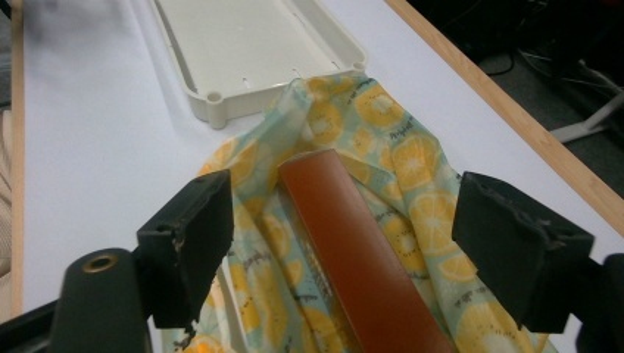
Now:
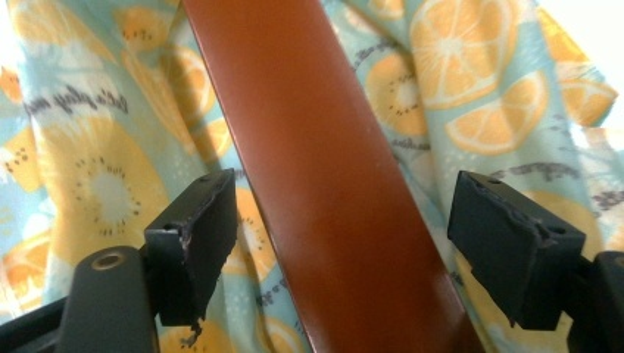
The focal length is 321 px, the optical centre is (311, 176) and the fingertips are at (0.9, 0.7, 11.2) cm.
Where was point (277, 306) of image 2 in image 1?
out of view
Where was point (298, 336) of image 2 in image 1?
out of view
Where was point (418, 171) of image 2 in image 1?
[423, 293]
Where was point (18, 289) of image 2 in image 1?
out of view
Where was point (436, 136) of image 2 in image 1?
[432, 271]
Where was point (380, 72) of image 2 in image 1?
[390, 229]
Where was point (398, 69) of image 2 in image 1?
[400, 227]
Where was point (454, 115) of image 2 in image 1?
[441, 260]
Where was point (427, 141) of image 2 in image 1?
[427, 274]
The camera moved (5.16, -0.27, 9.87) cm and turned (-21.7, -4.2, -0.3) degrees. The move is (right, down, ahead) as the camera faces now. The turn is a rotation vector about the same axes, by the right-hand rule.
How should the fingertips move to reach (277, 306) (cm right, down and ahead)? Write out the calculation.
Same point in image 1: out of view, so can't triangulate
Estimated depth ≈ 14.4 cm
Right of the camera = (x - centre x) · depth / focal length = (277 - 311) · 14.4 / 321 = -1.5 cm
Down from the camera = (y - centre y) · depth / focal length = (306 - 176) · 14.4 / 321 = 5.8 cm
From the fingertips = (right, down, depth) - fingertips = (-1.5, 5.8, 14.4) - (0.9, 0.7, 11.2) = (-2.4, 5.1, 3.2) cm
Would the fingertips close on that exact spot? no
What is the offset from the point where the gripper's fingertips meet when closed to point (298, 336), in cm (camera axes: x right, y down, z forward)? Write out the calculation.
Same point in image 1: out of view, so can't triangulate
Estimated depth ≈ 14.1 cm
Right of the camera = (x - centre x) · depth / focal length = (298 - 311) · 14.1 / 321 = -0.6 cm
Down from the camera = (y - centre y) · depth / focal length = (336 - 176) · 14.1 / 321 = 7.0 cm
From the fingertips = (right, down, depth) - fingertips = (-0.6, 7.0, 14.1) - (0.9, 0.7, 11.2) = (-1.5, 6.3, 2.9) cm
Would the fingertips close on that exact spot? no
